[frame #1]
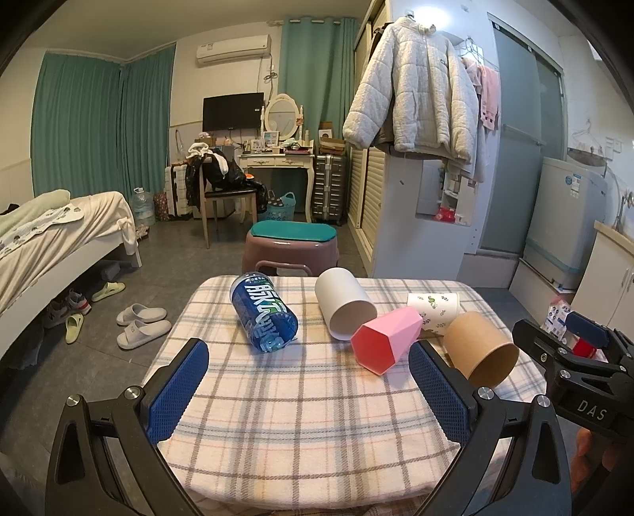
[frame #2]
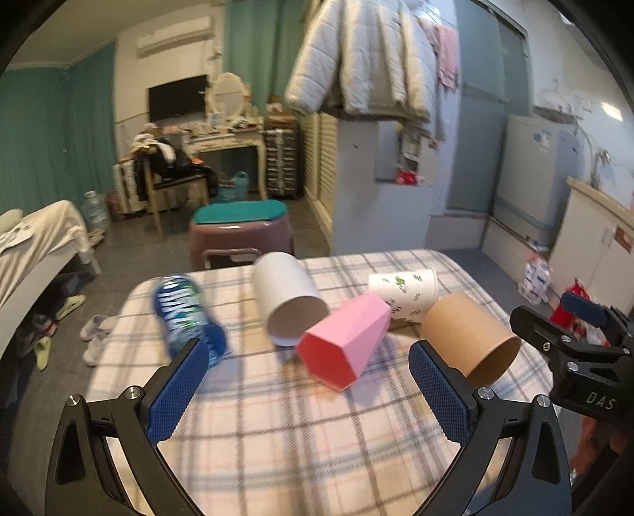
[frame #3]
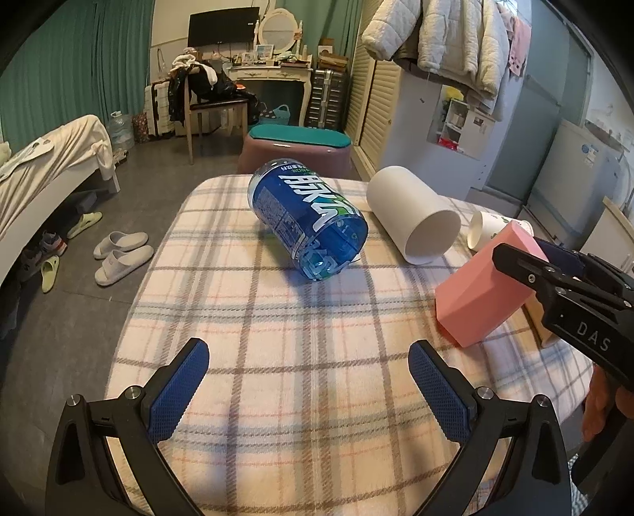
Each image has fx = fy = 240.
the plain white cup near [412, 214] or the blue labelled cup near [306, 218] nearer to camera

The blue labelled cup

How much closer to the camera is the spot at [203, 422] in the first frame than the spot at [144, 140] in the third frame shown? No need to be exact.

173 centimetres

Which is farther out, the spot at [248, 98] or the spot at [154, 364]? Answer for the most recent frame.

The spot at [248, 98]

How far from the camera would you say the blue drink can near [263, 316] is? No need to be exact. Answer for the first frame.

Approx. 28 centimetres

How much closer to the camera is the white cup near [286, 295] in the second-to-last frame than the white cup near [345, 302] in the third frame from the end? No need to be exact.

7 centimetres

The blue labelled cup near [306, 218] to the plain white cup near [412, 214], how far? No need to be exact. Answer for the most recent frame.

Approx. 10 centimetres

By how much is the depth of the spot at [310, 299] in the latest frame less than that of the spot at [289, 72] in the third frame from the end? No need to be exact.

185 centimetres

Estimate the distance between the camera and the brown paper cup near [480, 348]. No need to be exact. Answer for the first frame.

Approx. 22 centimetres

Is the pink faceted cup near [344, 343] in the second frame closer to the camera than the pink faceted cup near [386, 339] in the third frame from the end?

Yes

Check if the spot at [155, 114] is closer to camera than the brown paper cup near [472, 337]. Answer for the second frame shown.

No

